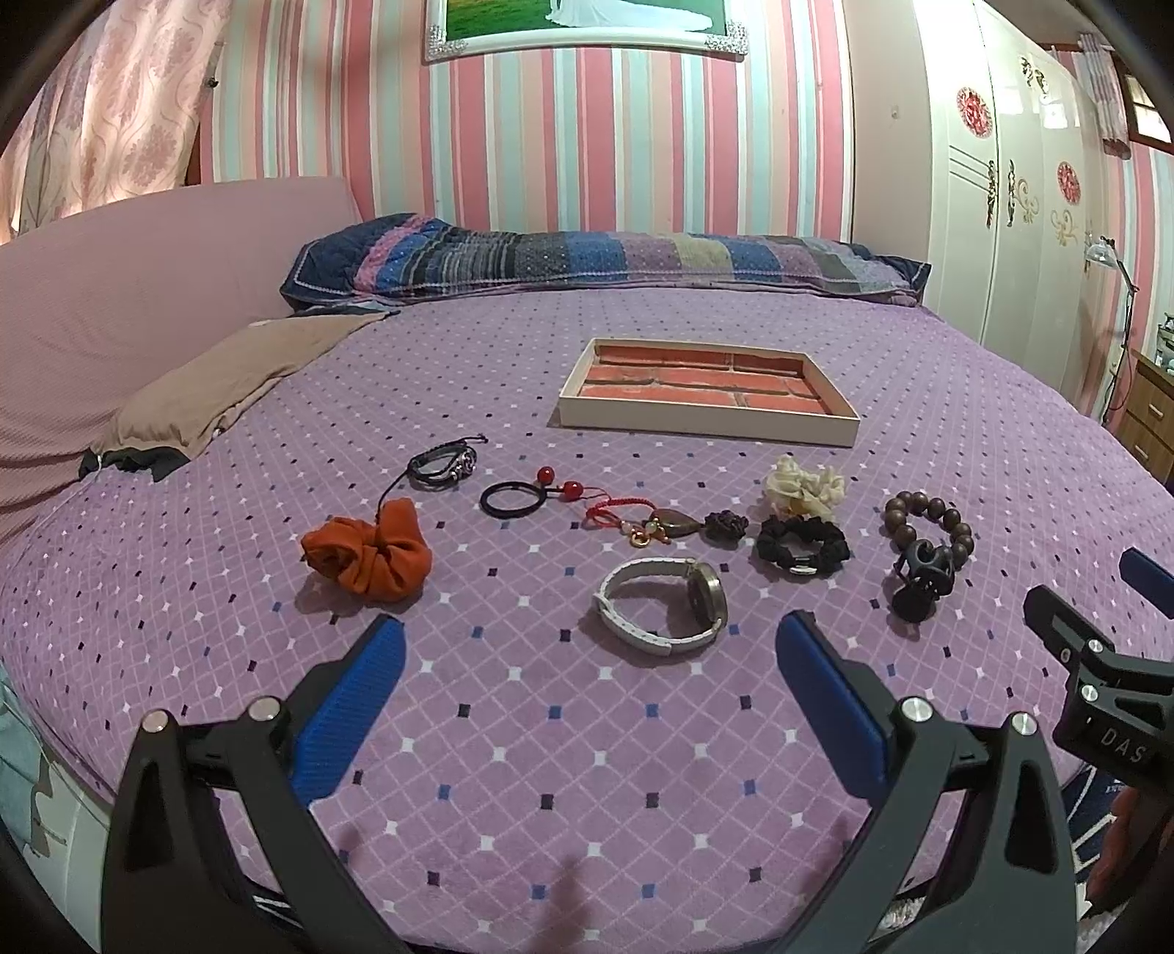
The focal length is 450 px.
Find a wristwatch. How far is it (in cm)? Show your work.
Pixel: (703, 584)
Endpoints: (595, 606), (726, 606)
Apparent size = 726 - 595 = 131 px
Actual size ≈ 7.7 cm
Depth = focal length * actual size / apparent size = 450 * 7.7 / 131 = 26.5 cm
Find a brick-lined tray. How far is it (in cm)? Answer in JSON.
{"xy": [625, 382], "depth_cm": 59.6}
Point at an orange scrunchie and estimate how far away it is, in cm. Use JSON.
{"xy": [385, 561], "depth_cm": 27.0}
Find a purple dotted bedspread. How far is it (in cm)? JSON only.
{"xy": [548, 787], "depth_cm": 19.0}
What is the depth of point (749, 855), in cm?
15.2
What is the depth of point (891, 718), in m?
0.061
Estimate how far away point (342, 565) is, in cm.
26.3
